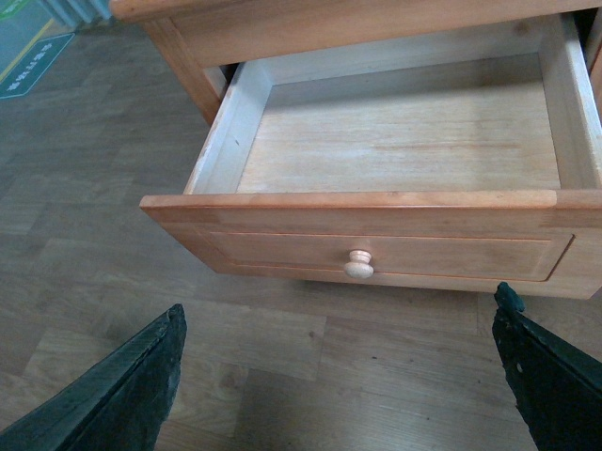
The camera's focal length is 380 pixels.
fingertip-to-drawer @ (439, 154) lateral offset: 5.4 inches to the right
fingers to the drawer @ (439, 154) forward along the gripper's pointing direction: 12.1 inches
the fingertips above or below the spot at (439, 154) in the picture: below
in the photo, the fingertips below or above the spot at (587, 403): above
